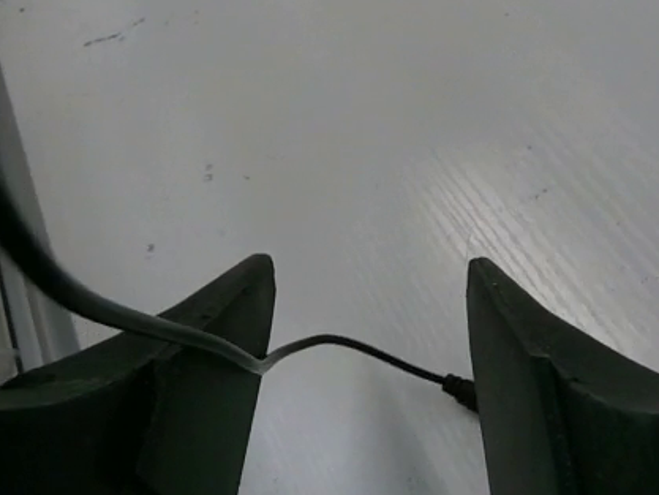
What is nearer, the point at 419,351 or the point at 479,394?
the point at 479,394

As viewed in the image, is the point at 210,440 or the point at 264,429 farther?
the point at 264,429

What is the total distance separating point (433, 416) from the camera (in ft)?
0.653

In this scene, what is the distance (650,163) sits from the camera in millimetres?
195

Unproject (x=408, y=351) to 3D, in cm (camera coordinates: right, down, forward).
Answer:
(2.7, 3.5, 21.0)

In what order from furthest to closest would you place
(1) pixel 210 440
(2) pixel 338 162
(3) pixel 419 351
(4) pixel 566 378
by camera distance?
1. (2) pixel 338 162
2. (3) pixel 419 351
3. (1) pixel 210 440
4. (4) pixel 566 378

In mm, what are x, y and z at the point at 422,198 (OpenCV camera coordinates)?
(35, -18, 227)

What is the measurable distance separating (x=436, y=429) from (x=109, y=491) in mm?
144

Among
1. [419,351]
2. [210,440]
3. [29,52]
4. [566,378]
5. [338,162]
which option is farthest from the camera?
[29,52]

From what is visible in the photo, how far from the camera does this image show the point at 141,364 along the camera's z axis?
8.6 centimetres

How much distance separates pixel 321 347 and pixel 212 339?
0.129m

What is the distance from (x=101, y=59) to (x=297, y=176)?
15.4 centimetres

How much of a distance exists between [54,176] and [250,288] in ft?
0.768

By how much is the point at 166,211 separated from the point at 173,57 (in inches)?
3.42

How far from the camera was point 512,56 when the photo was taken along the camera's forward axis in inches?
9.10

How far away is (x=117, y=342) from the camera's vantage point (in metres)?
0.098

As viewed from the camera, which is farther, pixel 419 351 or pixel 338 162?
pixel 338 162

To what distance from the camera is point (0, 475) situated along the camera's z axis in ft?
0.179

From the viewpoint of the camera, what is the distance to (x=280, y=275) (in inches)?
9.52

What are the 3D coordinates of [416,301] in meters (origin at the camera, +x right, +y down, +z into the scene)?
(0.030, 0.018, 0.214)

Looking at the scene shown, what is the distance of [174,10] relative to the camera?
0.327 meters

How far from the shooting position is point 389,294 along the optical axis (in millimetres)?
220

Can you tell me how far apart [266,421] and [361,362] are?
39 mm
